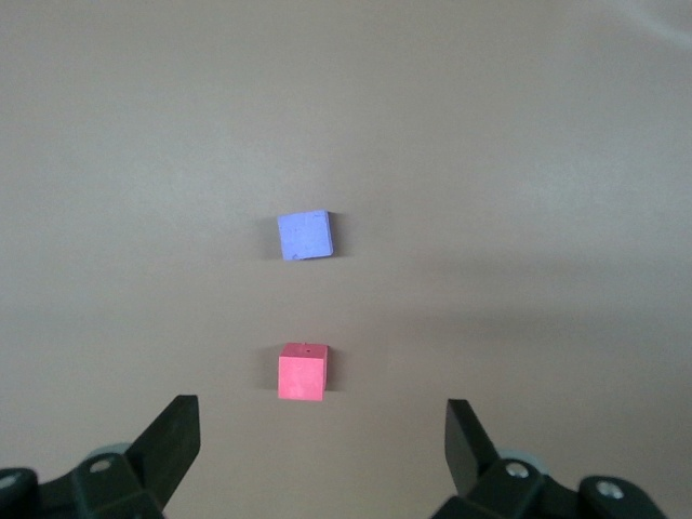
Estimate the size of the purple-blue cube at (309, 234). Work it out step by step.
True size ≈ 6.4 cm
Endpoints: (281, 238), (330, 232)
Apparent size = √((330 - 281)² + (238 - 232)²) = 49 px
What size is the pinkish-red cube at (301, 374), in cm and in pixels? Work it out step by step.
True size ≈ 7.7 cm
Endpoints: (301, 399), (303, 343)
Apparent size = √((303 - 301)² + (399 - 343)²) = 56 px
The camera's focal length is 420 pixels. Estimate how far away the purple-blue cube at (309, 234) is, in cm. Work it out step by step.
Depth = focal length × true size / apparent size = 420 × 6.4 / 49 = 54.9 cm
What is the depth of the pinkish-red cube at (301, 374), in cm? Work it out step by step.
Depth = focal length × true size / apparent size = 420 × 7.7 / 56 = 57.8 cm
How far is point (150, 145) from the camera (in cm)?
58.6
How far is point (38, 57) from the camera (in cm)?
57.6
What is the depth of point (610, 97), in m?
0.57
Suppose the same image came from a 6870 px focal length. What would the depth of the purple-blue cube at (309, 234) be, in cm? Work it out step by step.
Depth = focal length × true size / apparent size = 6870 × 6.4 / 49 = 897.3 cm
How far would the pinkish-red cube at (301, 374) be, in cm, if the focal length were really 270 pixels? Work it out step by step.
Depth = focal length × true size / apparent size = 270 × 7.7 / 56 = 37.1 cm
